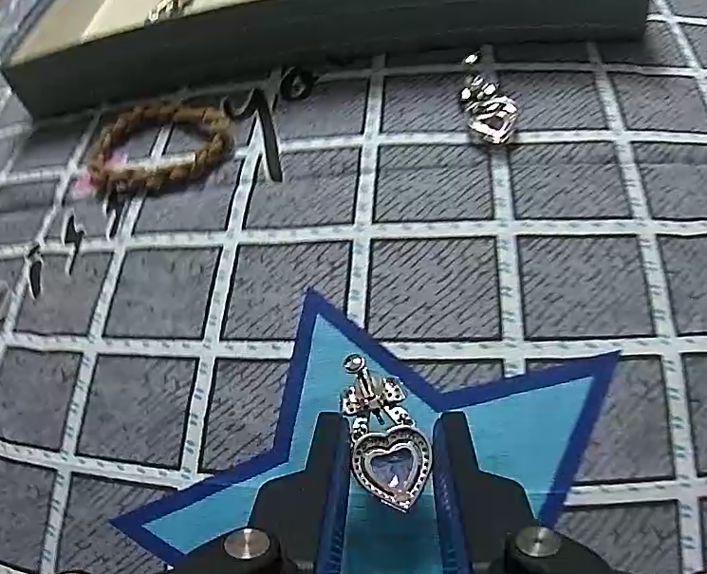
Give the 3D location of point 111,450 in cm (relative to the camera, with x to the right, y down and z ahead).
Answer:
(-7.1, 4.7, 15.6)

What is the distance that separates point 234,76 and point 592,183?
6.00 inches

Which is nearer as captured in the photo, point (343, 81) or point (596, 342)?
point (596, 342)

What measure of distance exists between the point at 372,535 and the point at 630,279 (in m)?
0.099

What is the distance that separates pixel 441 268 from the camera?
0.547 ft

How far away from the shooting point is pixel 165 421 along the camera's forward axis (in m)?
0.158

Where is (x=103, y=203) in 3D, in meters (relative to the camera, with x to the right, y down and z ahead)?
(-0.096, -0.032, 0.210)

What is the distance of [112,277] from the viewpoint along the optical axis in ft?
0.620

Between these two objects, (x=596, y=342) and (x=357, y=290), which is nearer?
(x=596, y=342)

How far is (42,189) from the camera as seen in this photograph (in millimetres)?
222

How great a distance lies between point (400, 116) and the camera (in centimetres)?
20.3

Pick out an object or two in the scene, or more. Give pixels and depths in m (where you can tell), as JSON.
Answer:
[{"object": "silver heart pendant", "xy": [391, 465], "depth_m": 0.124}, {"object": "braided bracelet", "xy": [161, 147]}, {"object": "blue star", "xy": [527, 427], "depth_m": 0.138}, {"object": "tray", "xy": [327, 47], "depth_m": 0.222}]

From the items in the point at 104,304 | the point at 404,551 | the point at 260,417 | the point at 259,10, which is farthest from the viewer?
the point at 259,10

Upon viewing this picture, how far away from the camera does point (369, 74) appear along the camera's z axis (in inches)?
8.61

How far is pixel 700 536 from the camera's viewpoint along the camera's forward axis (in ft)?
0.373

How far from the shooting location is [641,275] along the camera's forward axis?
15.3cm

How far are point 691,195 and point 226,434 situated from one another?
0.520 ft

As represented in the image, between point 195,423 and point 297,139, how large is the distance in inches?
4.16
